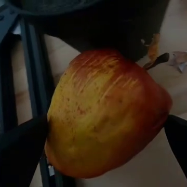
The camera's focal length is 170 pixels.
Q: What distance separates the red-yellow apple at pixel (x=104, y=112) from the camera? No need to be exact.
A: ~3 in
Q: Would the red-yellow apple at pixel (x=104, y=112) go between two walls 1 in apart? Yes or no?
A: no
